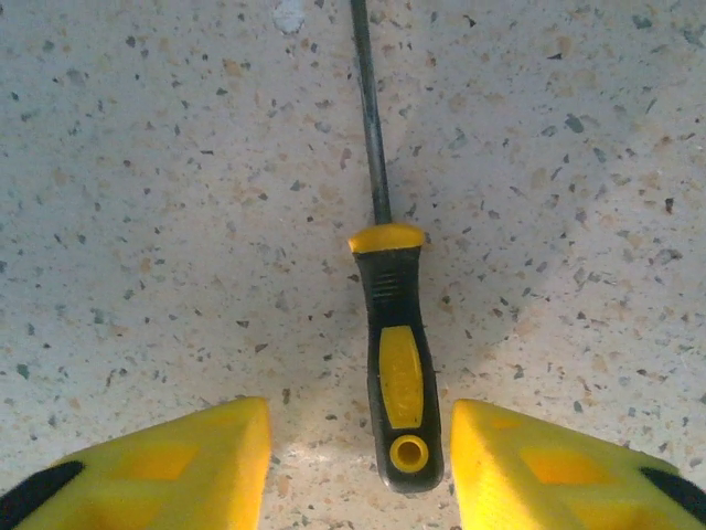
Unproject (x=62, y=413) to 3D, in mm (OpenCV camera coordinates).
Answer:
(-79, 41, 116)

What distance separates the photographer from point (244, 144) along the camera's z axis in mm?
106

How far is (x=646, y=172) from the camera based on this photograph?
10.0 centimetres

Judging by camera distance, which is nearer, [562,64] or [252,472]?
[252,472]

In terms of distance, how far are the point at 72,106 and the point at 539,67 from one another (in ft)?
0.379

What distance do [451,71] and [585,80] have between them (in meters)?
0.031

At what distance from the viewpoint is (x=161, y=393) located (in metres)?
0.113

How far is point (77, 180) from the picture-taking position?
110mm

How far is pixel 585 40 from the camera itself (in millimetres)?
98

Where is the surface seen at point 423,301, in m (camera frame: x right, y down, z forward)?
(0.017, 0.009, 0.106)

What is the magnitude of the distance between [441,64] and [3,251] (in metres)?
0.123

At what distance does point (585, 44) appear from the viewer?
0.322ft

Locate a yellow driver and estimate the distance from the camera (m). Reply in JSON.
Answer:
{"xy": [399, 364], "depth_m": 0.091}

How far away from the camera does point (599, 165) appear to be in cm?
10.0

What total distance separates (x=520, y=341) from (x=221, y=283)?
0.076 m

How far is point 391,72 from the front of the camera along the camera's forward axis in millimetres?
102
